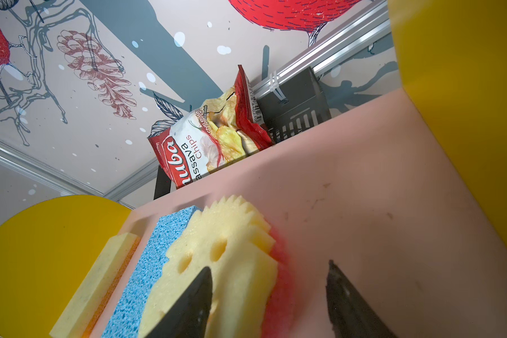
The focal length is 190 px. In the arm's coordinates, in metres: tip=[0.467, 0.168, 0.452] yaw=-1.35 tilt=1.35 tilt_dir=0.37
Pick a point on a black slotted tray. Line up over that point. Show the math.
Black slotted tray: at (295, 117)
Going straight down, the gripper lands at: (299, 295)
Gap right in the image ≈ 0.005 m (as if seen from straight overhead; perspective puts the point's pixel left of the landing spot)
Gap up in the image ≈ 0.262 m
Image right, in the arm's axes = (cos(yaw), sin(yaw)) = (cos(-1.35), sin(-1.35)) = (0.219, -0.976)
Image up, in the arm's axes = (-sin(yaw), cos(yaw)) = (0.976, 0.219)
Move = gap right × image right + gap up × image up = 0.005 × (0.219, -0.976) + 0.262 × (0.976, 0.219) = (0.257, 0.052) m
Goal = tip + move = (0.467, 0.168) + (0.257, 0.052) = (0.724, 0.220) m
Distance to move = √(0.257² + 0.052²) = 0.262 m
Lined up before the move (within 0.02 m)? 0.262 ≥ 0.02, so no
